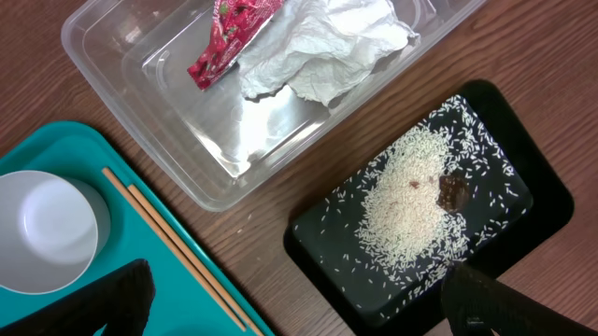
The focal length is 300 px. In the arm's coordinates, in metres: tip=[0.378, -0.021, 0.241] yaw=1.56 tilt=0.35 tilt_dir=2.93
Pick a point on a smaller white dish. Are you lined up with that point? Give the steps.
Smaller white dish: pixel (54, 215)
Spot straight below the gripper: (282, 178)
Gap right in the image ≈ -0.246 m
Gap up in the image ≈ -0.038 m
Image right, in the arm's axes = (cos(yaw), sin(yaw)) = (cos(1.56), sin(1.56)) = (0.011, 1.000)
Image up, in the arm's axes = (-sin(yaw), cos(yaw)) = (-1.000, 0.011)
Move = gap right × image right + gap up × image up = -0.246 × (0.011, 1.000) + (-0.038) × (-1.000, 0.011) = (0.035, -0.246) m
Target = tip + move = (0.378, -0.021) + (0.035, -0.246) = (0.413, -0.267) m
Distance to move = √(0.035² + (-0.246)²) = 0.248 m
Lined up (within 0.02 m)? 0.248 ≥ 0.02, so no
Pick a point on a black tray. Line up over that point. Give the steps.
Black tray: pixel (501, 251)
Spot straight below the gripper: (282, 178)
Gap right in the image ≈ 0.254 m
Gap up in the image ≈ -0.085 m
Image right, in the arm's axes = (cos(yaw), sin(yaw)) = (cos(1.56), sin(1.56)) = (0.011, 1.000)
Image up, in the arm's axes = (-sin(yaw), cos(yaw)) = (-1.000, 0.011)
Move = gap right × image right + gap up × image up = 0.254 × (0.011, 1.000) + (-0.085) × (-1.000, 0.011) = (0.088, 0.253) m
Target = tip + move = (0.378, -0.021) + (0.088, 0.253) = (0.466, 0.232) m
Distance to move = √(0.088² + 0.253²) = 0.268 m
Already lined up (within 0.02 m)? 0.268 ≥ 0.02, so no
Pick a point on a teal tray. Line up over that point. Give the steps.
Teal tray: pixel (67, 150)
Spot straight below the gripper: (282, 178)
Gap right in the image ≈ -0.231 m
Gap up in the image ≈ 0.032 m
Image right, in the arm's axes = (cos(yaw), sin(yaw)) = (cos(1.56), sin(1.56)) = (0.011, 1.000)
Image up, in the arm's axes = (-sin(yaw), cos(yaw)) = (-1.000, 0.011)
Move = gap right × image right + gap up × image up = -0.231 × (0.011, 1.000) + 0.032 × (-1.000, 0.011) = (-0.035, -0.231) m
Target = tip + move = (0.378, -0.021) + (-0.035, -0.231) = (0.343, -0.252) m
Distance to move = √((-0.035)² + (-0.231)²) = 0.234 m
Already lined up (within 0.02 m)? 0.234 ≥ 0.02, so no
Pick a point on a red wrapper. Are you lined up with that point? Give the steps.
Red wrapper: pixel (241, 15)
Spot straight below the gripper: (282, 178)
Gap right in the image ≈ -0.039 m
Gap up in the image ≈ 0.162 m
Image right, in the arm's axes = (cos(yaw), sin(yaw)) = (cos(1.56), sin(1.56)) = (0.011, 1.000)
Image up, in the arm's axes = (-sin(yaw), cos(yaw)) = (-1.000, 0.011)
Move = gap right × image right + gap up × image up = -0.039 × (0.011, 1.000) + 0.162 × (-1.000, 0.011) = (-0.162, -0.037) m
Target = tip + move = (0.378, -0.021) + (-0.162, -0.037) = (0.216, -0.058) m
Distance to move = √((-0.162)² + (-0.037)²) = 0.166 m
Lined up (within 0.02 m)? 0.166 ≥ 0.02, so no
